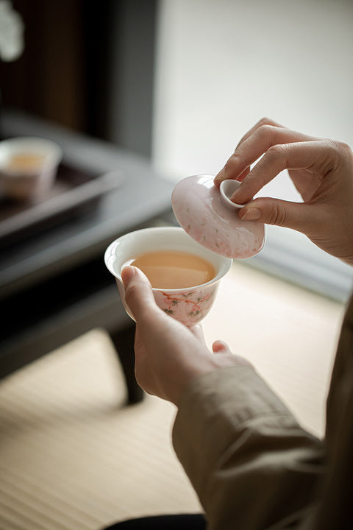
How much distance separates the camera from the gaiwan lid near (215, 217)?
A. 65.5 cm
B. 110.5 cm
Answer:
A.
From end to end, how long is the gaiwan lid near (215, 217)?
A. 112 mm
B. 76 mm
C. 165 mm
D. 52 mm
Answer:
B.
